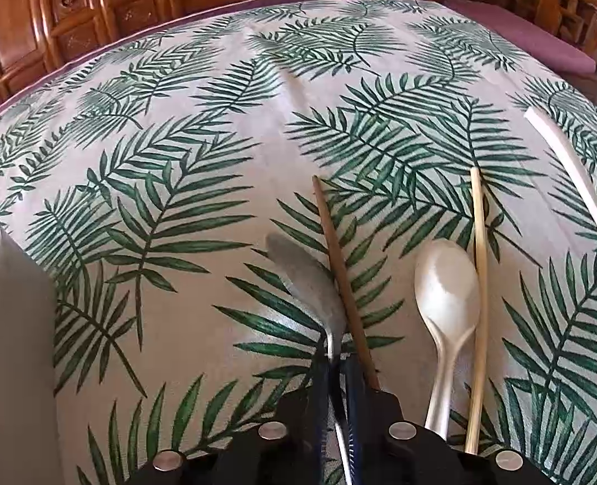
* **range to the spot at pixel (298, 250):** 16.0 cm
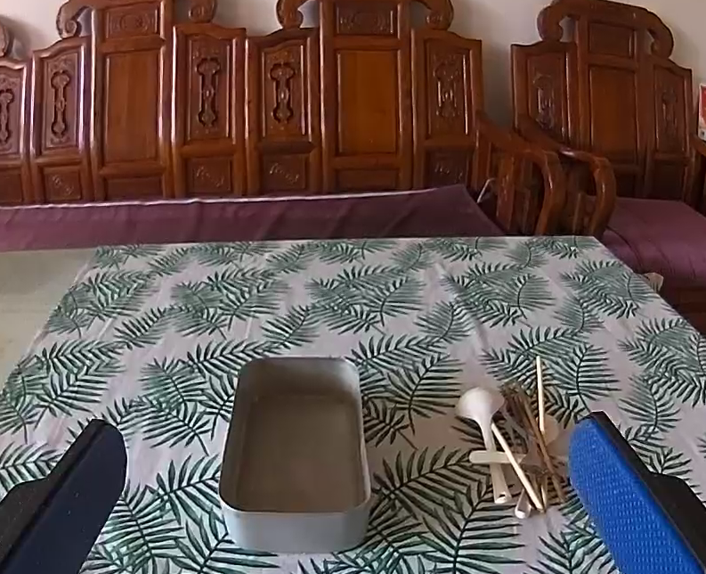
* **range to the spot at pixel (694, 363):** 63.5 cm
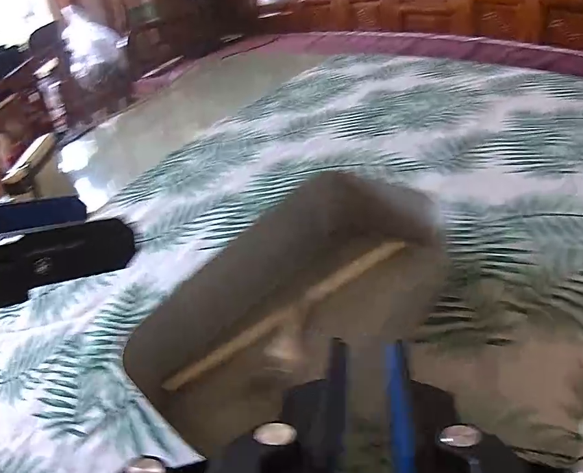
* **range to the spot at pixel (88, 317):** 34.0 cm
